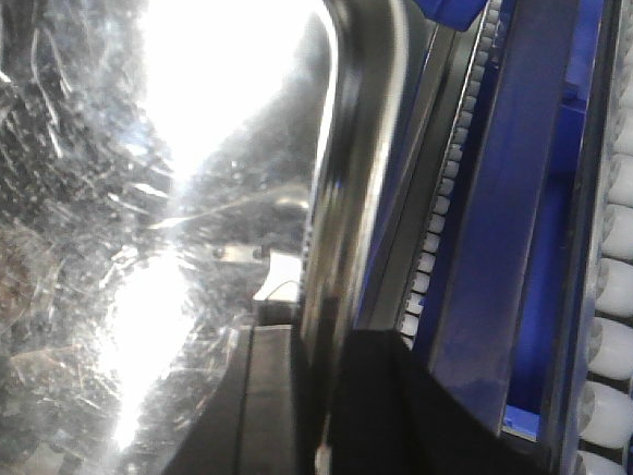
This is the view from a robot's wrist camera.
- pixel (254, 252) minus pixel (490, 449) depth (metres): 0.085
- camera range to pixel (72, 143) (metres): 0.160
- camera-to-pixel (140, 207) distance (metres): 0.160
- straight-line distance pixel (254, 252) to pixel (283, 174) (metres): 0.024
